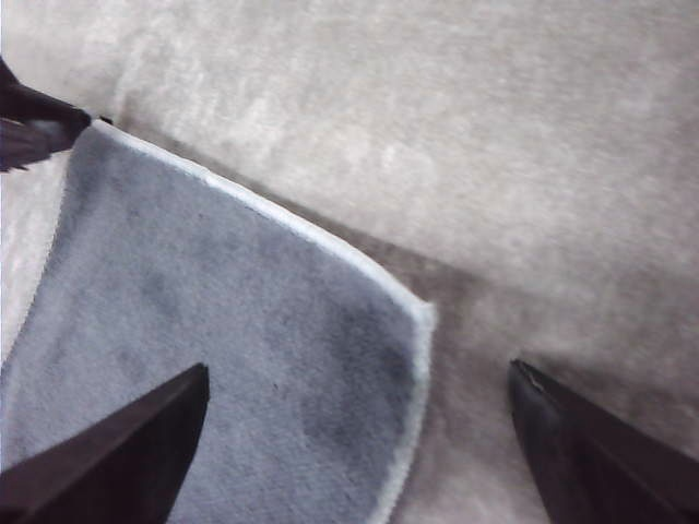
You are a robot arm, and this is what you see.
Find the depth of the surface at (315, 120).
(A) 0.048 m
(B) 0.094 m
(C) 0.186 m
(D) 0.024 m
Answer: C
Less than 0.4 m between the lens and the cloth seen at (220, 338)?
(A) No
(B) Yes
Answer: B
